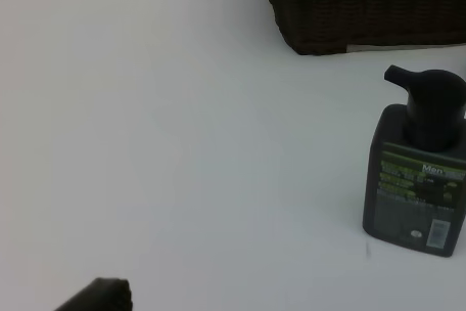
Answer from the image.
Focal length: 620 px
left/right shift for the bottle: 5.9 centimetres right.
